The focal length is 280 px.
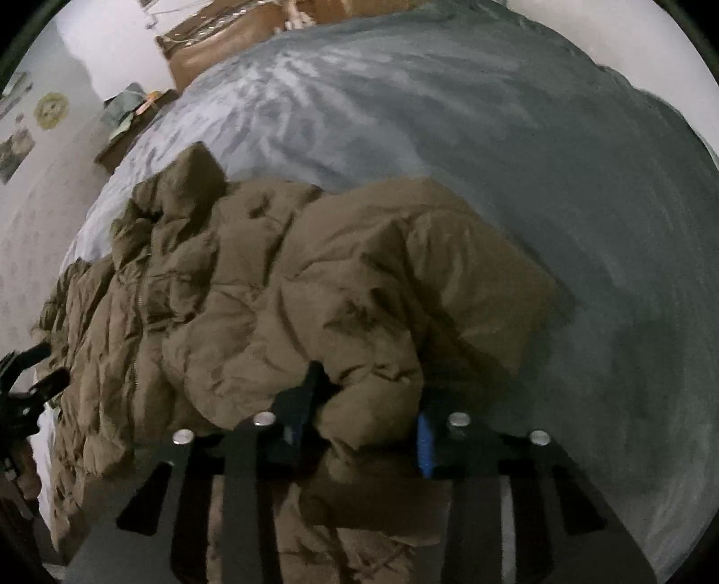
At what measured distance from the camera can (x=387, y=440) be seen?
0.269 feet

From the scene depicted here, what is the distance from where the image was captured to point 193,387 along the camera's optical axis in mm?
165

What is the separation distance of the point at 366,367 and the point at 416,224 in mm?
70

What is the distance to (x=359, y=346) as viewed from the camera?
0.102 m

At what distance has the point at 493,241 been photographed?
0.130 m

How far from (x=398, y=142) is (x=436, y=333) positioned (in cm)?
25.7

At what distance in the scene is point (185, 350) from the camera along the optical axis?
176 mm

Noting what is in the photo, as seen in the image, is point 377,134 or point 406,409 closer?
point 406,409

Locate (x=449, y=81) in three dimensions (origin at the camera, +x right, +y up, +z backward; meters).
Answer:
(0.149, 0.364, -0.342)

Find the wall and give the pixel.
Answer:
[50, 110]

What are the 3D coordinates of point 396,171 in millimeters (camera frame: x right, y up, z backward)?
(37, 133, -269)

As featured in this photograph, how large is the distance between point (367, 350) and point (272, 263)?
0.121 m

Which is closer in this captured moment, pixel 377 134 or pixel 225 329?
pixel 225 329

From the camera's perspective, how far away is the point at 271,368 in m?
0.140

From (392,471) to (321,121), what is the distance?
453 mm

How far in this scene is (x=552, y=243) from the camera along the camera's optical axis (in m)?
0.187

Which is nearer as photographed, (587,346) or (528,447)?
(528,447)

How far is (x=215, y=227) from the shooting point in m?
0.239
